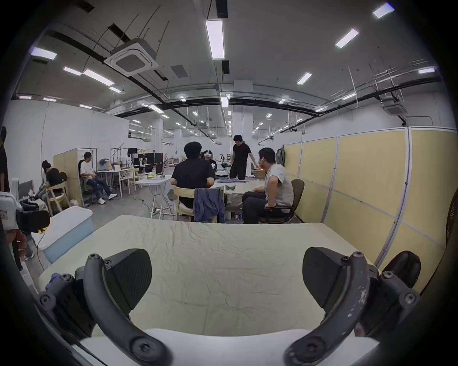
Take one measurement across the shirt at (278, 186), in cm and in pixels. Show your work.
Physical size ≈ 45.0 cm
Opposite edges: (278, 163), (279, 205)
Apparent size = √((279 − 278)² + (205 − 163)²) = 42 px
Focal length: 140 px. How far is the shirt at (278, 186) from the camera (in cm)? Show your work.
Distance = focal length × physical size / apparent size = 140 × 45.0 / 42 = 150.0 cm
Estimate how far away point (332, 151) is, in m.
1.375
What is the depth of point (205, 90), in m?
5.372
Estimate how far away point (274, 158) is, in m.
1.540
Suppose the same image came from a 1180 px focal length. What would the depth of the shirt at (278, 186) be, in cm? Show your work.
Distance = focal length × physical size / apparent size = 1180 × 45.0 / 42 = 1264.3 cm
